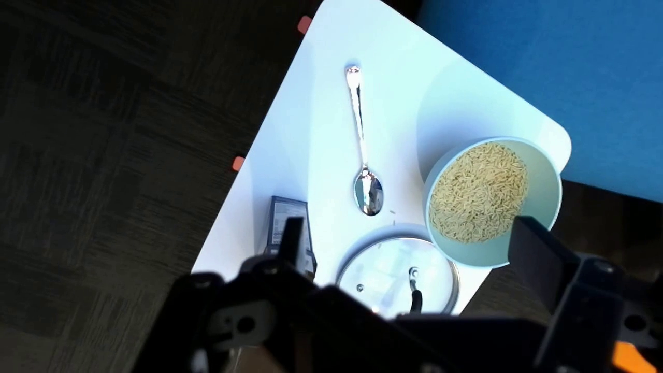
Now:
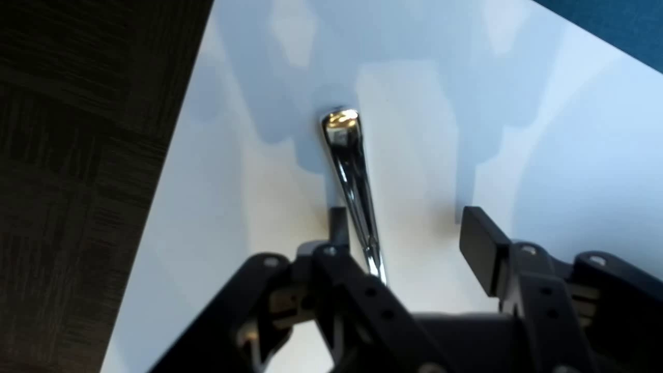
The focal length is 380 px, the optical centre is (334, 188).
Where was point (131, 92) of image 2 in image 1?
[171, 53]
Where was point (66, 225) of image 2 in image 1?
[105, 153]
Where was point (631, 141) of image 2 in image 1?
[462, 92]
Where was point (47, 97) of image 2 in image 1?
[103, 49]
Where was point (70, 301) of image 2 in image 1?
[100, 216]
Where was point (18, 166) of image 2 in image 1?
[72, 102]
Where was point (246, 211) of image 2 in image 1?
[312, 104]
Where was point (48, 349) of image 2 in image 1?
[77, 256]
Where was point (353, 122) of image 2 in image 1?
[358, 72]
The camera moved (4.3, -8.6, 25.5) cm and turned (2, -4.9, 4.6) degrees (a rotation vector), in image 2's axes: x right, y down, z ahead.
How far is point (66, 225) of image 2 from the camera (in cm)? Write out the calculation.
Match in image 1: (105, 153)
Lens distortion: small
With the camera's turn undone = (105, 153) rotated by (-2, 4.9, -4.6) degrees = (146, 184)
Shift in x = 146 - 66 = 80 px
Pixels from centre = 146 - 334 = -188 px
Depth = (focal length * move right - pixels from centre * move ahead) / shift = (380 * 4.3 - (-188) * 25.5) / 80 = (1634 - (-4794)) / 80 = 6428 / 80 = 80.3 cm
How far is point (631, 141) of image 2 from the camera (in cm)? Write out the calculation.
Match in image 1: (462, 92)
Lens distortion: small
With the camera's turn undone = (462, 92) rotated by (-2, 4.9, -4.6) degrees = (490, 92)
Shift in x = 490 - 631 = -141 px
Pixels from centre = 490 - 334 = 156 px
Depth = (focal length * move right - pixels from centre * move ahead) / shift = (380 * 4.3 - 156 * 25.5) / (-141) = (1634 - 3978) / (-141) = -2344 / (-141) = 16.6 cm
